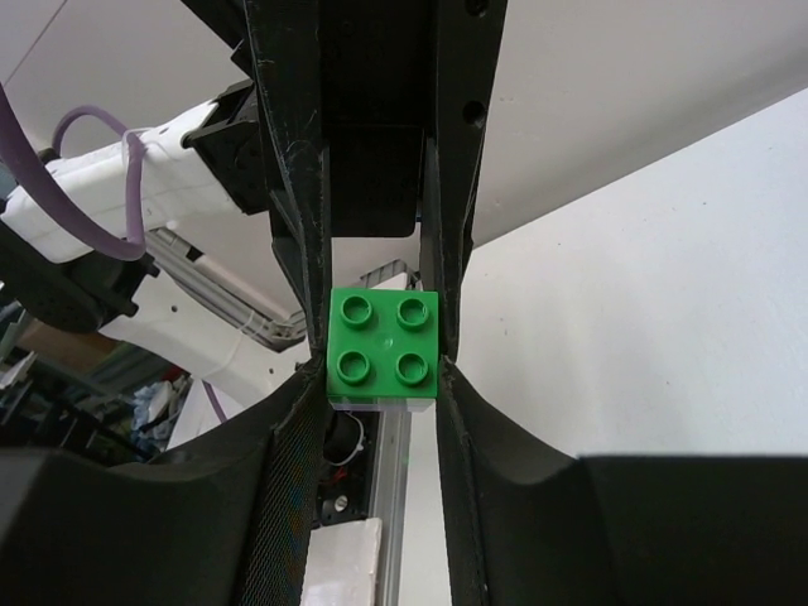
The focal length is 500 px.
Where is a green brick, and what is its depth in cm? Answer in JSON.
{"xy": [384, 344], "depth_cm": 14.1}
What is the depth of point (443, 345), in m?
0.152
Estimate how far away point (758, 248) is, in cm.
46.5
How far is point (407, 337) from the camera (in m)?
0.142
